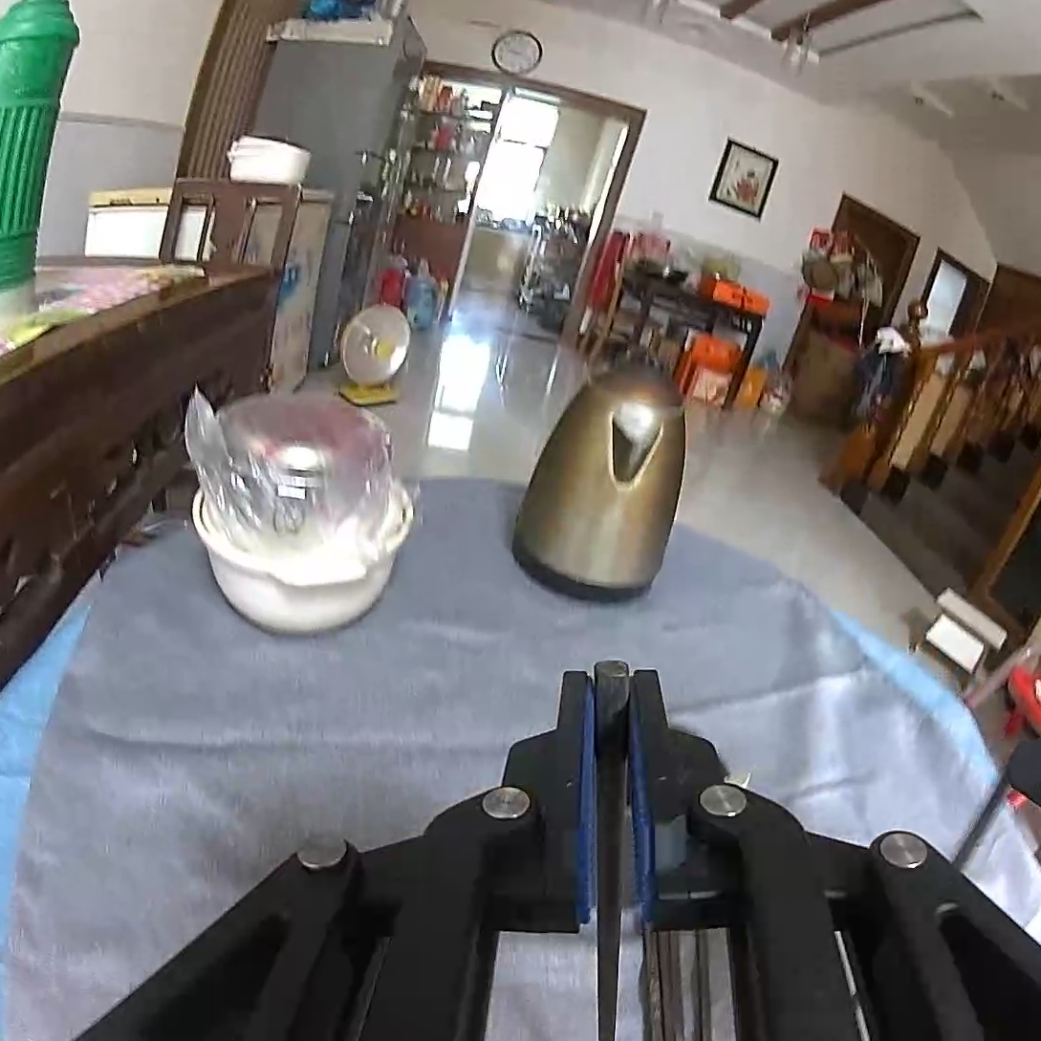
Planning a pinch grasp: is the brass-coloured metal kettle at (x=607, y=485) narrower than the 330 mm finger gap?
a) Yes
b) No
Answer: a) Yes
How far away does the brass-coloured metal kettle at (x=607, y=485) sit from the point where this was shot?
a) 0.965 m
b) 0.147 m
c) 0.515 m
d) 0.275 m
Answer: c) 0.515 m
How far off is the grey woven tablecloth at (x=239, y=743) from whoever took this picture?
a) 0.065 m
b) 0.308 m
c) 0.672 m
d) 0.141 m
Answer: b) 0.308 m
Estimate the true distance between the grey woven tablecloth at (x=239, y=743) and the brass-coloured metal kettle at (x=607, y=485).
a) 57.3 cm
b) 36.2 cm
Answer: b) 36.2 cm
